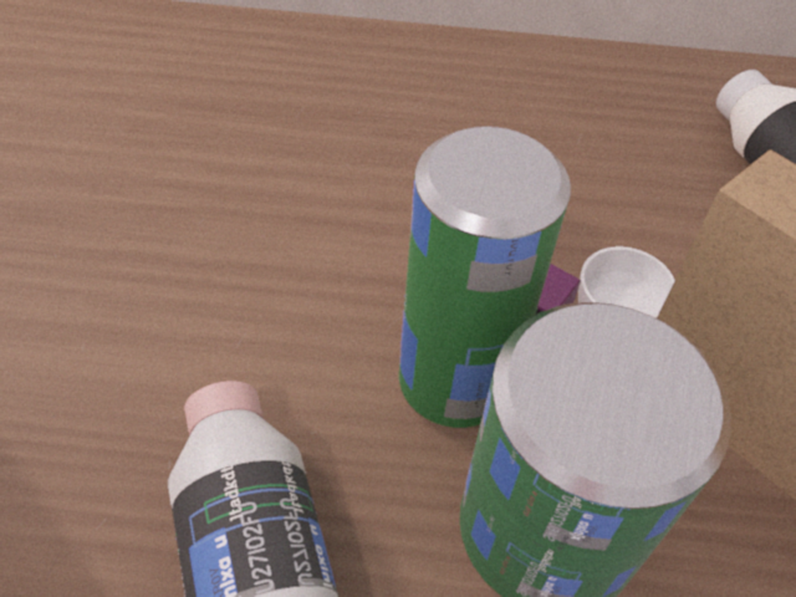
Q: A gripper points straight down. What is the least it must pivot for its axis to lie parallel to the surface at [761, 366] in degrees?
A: around 0°
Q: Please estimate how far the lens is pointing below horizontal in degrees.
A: around 52°
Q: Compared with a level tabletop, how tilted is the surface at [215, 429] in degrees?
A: around 33°
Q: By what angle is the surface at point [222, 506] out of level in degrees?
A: around 15°
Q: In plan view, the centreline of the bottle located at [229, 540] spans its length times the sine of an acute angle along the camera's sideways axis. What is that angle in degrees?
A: around 21°
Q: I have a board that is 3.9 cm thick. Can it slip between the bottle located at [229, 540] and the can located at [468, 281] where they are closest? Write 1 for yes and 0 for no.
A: 1
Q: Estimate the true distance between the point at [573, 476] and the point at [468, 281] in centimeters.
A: around 7.8 cm
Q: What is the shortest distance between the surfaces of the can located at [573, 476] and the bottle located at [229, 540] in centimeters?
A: around 5.5 cm
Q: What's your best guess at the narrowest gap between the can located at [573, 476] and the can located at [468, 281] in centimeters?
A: around 1.5 cm
